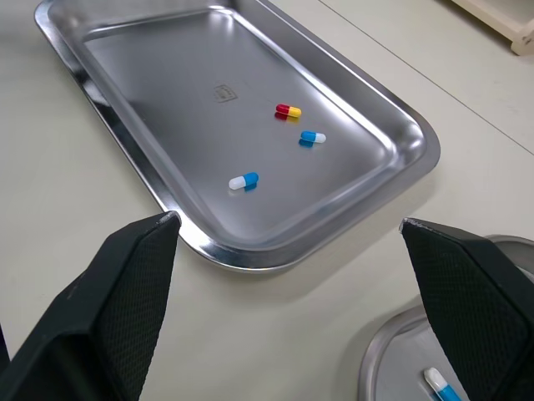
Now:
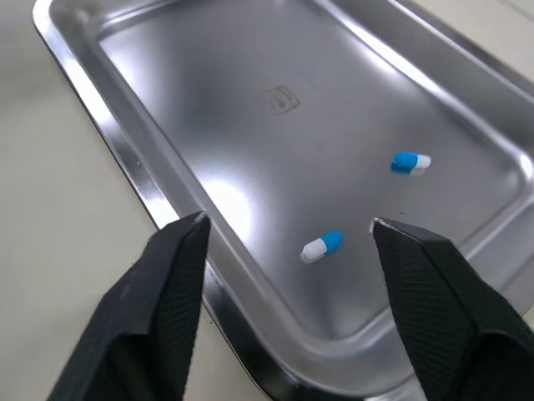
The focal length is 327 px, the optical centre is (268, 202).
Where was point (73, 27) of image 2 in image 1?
[66, 29]
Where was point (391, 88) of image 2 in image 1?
[304, 93]
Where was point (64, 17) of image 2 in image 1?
[61, 21]
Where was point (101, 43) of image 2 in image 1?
[86, 43]
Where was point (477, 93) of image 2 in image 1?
[359, 98]
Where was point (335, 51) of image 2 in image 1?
[267, 67]
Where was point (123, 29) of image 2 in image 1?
[105, 37]
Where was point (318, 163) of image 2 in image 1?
[246, 134]
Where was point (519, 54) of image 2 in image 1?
[398, 84]
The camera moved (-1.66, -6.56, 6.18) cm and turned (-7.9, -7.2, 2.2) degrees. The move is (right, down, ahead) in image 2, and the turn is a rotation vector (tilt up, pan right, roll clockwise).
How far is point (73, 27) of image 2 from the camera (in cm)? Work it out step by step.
Same point in image 1: (66, 29)
Lens distortion: small
Corrected for the turn = (66, 29) rotated by (7.9, 7.2, -2.2) degrees = (98, -11)
Parallax in y = -11 - 27 = -38 px
Pixels from centre = -11 - 202 = -213 px
Depth = (focal length * move down - pixels from centre * move ahead) / parallax = (327 * (-6.56) - (-213) * 6.18) / (-38) = (-2145.12 - (-1316.34)) / (-38) = -828.78 / (-38) = 21.8 cm
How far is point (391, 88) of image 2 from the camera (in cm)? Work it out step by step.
Same point in image 1: (304, 93)
Lens distortion: small
Corrected for the turn = (304, 93) rotated by (7.9, 7.2, -2.2) degrees = (344, 35)
Parallax in y = 35 - 88 = -53 px
Pixels from centre = 35 - 202 = -167 px
Depth = (focal length * move down - pixels from centre * move ahead) / parallax = (327 * (-6.56) - (-167) * 6.18) / (-53) = (-2145.12 - (-1032.06)) / (-53) = -1113.06 / (-53) = 21.0 cm
